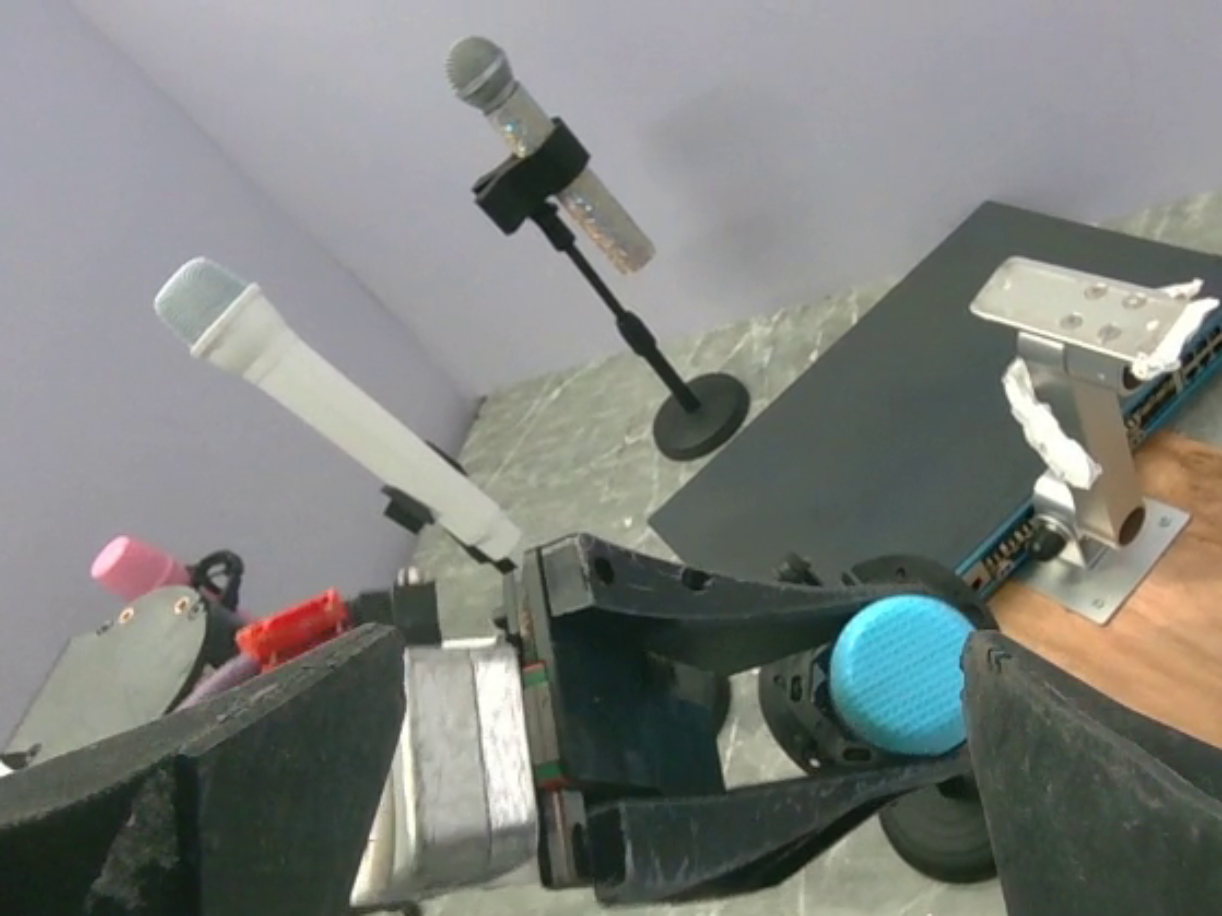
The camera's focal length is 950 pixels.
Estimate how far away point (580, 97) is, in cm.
90.9
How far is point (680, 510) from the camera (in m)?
0.845
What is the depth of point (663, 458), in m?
0.997
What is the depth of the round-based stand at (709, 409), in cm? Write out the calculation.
Real span: about 10.8 cm
Edges: (659, 450), (741, 384)
Span in the image = sqrt((741 - 659)^2 + (450 - 384)^2) = 105 px
Depth = focal length * real span / span in the image = 950 * 10.8 / 105 = 97.7 cm
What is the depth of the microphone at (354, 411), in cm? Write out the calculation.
Real span: about 22.9 cm
Edges: (169, 280), (517, 526)
Span in the image = sqrt((517 - 169)^2 + (526 - 280)^2) = 426 px
Depth = focal length * real span / span in the image = 950 * 22.9 / 426 = 51.1 cm
